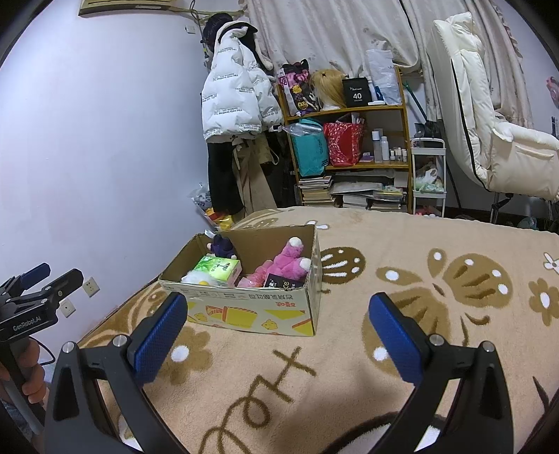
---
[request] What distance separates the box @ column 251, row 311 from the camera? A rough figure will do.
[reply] 279 millimeters
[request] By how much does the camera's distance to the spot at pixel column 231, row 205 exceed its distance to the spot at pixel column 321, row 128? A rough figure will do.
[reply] 193 millimeters
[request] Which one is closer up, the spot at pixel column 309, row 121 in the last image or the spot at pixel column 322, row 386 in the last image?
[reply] the spot at pixel column 322, row 386 in the last image
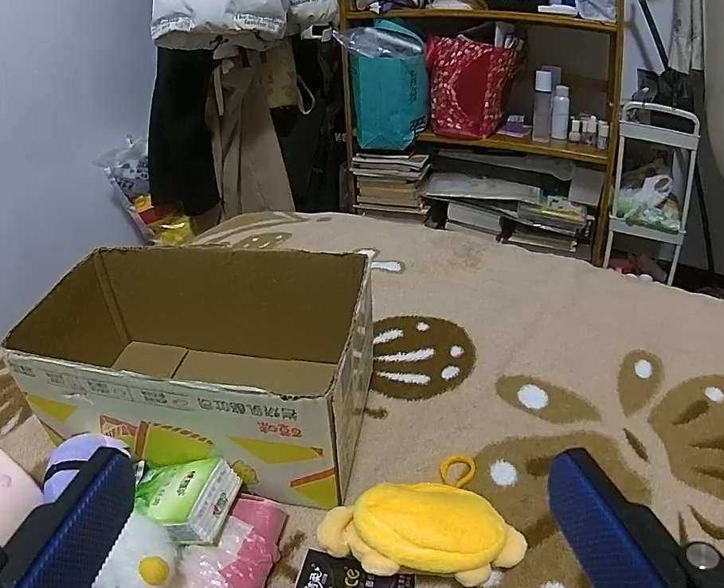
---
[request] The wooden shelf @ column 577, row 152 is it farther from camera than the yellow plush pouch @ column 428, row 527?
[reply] yes
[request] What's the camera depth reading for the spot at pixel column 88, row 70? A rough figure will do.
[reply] 1079 millimeters
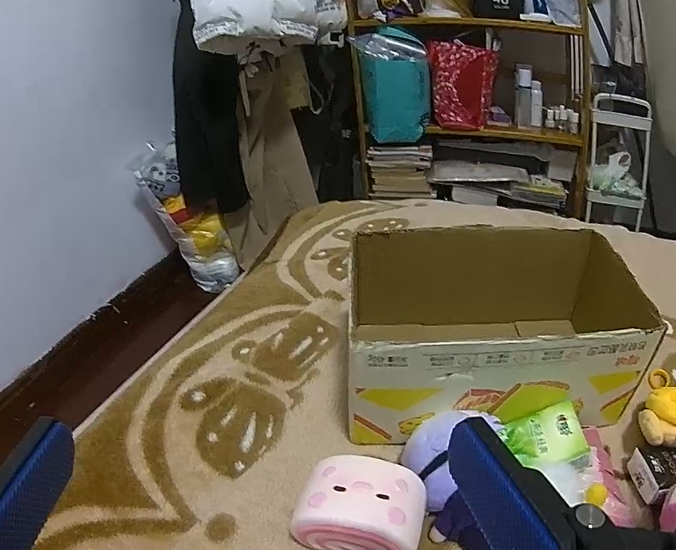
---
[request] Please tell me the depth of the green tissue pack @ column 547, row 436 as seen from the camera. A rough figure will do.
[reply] 276 millimeters
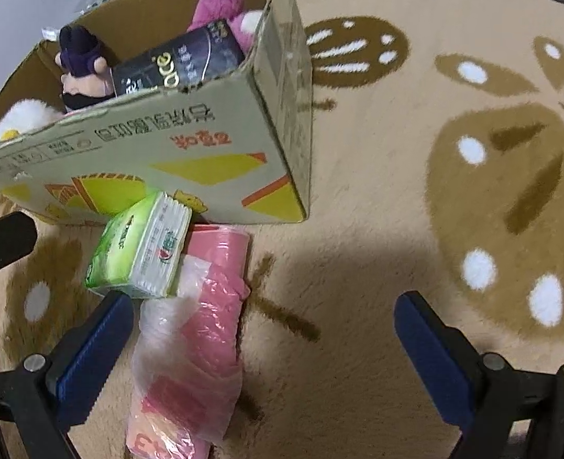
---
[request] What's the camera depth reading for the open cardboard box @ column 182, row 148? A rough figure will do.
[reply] 126 millimeters
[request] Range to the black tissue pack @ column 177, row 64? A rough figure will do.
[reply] 127 millimeters
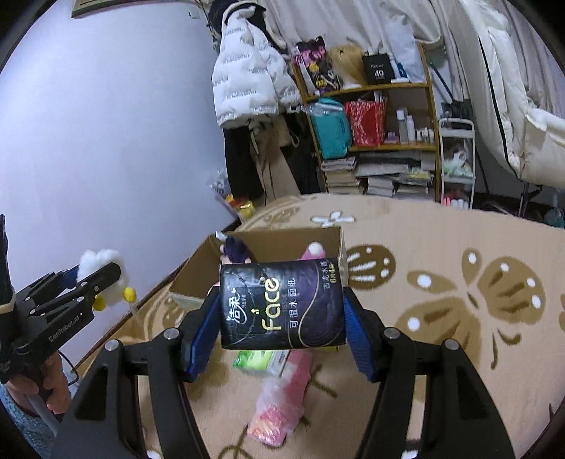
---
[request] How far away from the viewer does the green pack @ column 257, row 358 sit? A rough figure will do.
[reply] 238 millimeters
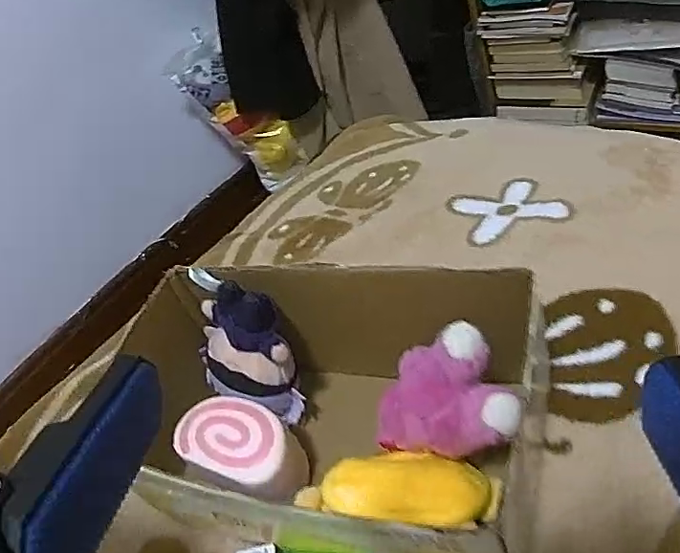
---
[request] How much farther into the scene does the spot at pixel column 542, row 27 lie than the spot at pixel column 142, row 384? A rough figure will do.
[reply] 925 millimeters
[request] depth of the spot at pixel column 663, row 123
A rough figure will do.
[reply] 1033 millimeters
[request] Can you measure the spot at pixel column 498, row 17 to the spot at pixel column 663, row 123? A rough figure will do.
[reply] 402 millimeters
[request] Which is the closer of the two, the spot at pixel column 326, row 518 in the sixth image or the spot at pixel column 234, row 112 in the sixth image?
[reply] the spot at pixel column 326, row 518 in the sixth image
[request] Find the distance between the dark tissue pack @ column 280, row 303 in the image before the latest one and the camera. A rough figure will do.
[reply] 100 millimeters
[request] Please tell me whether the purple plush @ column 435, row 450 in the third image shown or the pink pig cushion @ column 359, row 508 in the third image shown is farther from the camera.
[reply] the purple plush
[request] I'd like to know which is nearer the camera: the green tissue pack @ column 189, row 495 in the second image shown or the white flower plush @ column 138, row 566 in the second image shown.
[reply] the white flower plush
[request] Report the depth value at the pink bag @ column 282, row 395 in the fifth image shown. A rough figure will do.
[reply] 206 millimeters
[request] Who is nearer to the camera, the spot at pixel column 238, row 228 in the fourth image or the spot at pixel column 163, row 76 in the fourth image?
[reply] the spot at pixel column 163, row 76 in the fourth image
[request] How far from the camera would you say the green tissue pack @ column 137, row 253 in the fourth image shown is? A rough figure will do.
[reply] 143 millimeters
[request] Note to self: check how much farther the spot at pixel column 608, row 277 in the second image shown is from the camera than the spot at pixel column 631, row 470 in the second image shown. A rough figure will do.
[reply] 248 millimeters
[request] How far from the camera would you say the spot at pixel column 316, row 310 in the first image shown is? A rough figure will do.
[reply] 299 millimeters
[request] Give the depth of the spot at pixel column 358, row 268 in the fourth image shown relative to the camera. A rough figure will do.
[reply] 164 millimeters
